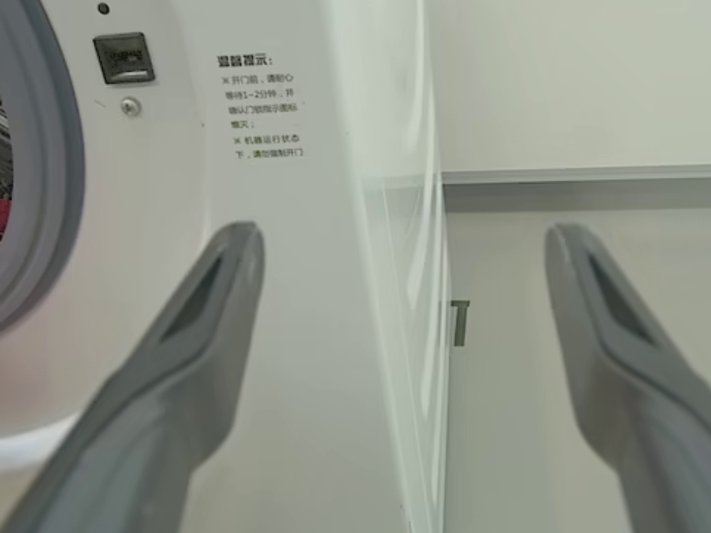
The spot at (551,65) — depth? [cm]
84.3 cm
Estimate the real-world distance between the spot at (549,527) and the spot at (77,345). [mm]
404 mm
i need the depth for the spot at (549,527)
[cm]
58.5 cm
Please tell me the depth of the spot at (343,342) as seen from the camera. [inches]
13.1 in
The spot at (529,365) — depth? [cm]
74.7 cm
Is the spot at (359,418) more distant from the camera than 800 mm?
Nope
